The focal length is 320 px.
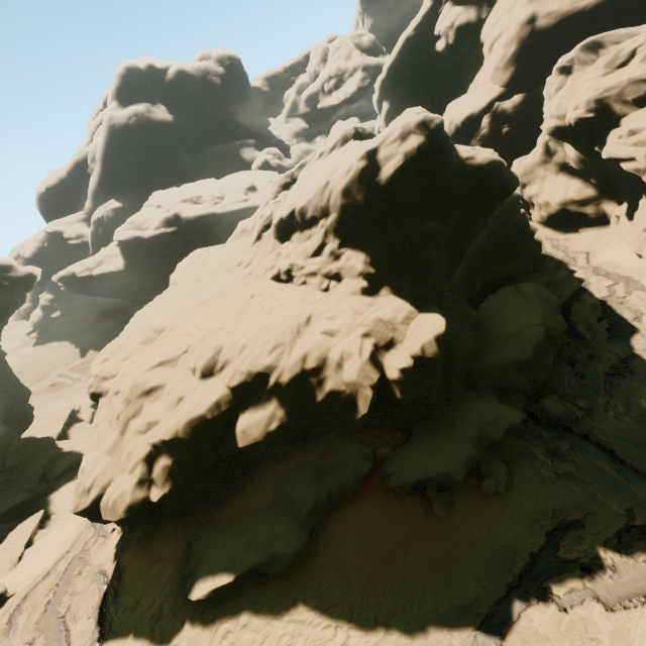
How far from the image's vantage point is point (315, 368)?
10742 millimetres

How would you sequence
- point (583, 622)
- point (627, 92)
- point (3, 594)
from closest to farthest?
1. point (583, 622)
2. point (3, 594)
3. point (627, 92)

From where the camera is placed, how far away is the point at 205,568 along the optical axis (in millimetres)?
10812

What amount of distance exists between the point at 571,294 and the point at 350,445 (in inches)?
595

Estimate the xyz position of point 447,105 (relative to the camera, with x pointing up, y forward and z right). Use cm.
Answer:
(2214, 3288, 1269)

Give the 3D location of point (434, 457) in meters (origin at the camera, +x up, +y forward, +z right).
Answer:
(-4.60, 11.03, 3.81)

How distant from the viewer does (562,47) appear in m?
25.1

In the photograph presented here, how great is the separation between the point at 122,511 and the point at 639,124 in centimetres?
2876

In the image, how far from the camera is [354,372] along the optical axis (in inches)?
403

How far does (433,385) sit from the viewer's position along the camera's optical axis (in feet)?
34.3

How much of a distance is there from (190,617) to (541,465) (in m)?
12.5

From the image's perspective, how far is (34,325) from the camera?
6347 cm

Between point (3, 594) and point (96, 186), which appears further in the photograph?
point (96, 186)

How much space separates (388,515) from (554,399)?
24.7 feet

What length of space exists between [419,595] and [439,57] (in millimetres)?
45505

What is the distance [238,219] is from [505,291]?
38635 millimetres

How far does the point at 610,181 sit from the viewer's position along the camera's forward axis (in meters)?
21.2

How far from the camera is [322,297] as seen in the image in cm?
1325

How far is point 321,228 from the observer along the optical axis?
46.3 feet

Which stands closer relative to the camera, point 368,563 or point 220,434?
point 368,563

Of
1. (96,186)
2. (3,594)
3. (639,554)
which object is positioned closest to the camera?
(639,554)

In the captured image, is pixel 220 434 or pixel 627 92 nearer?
pixel 220 434

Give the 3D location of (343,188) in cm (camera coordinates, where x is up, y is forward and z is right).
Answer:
(538, 1289, 83)
